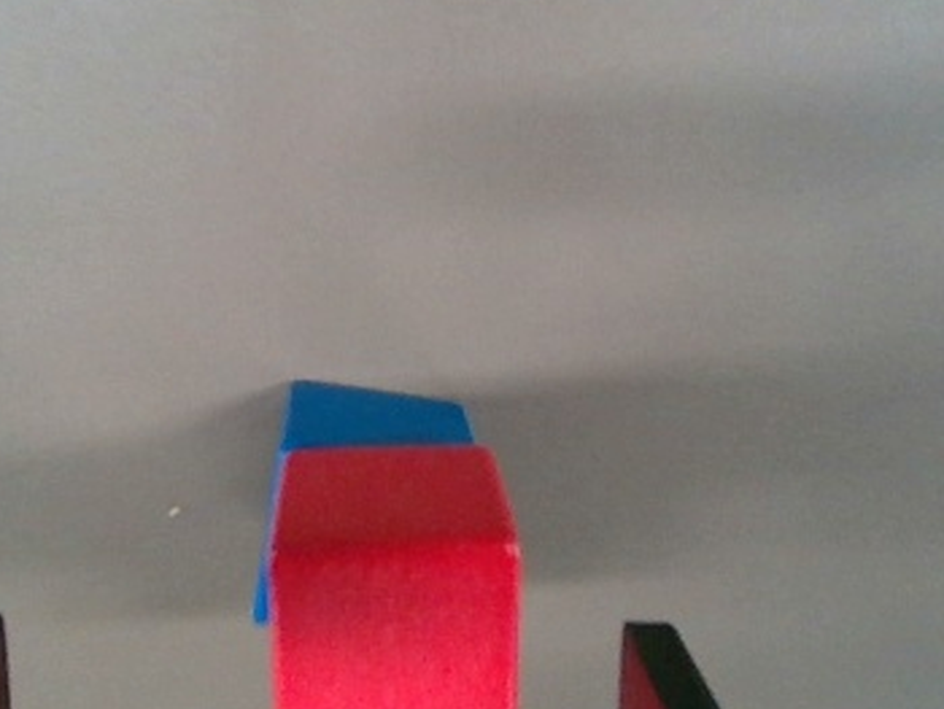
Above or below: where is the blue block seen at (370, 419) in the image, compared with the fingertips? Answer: The blue block seen at (370, 419) appears above the fingertips in the image.
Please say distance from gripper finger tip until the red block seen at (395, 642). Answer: 1.7 inches in a straight line.
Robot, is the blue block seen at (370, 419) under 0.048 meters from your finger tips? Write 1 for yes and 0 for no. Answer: 0
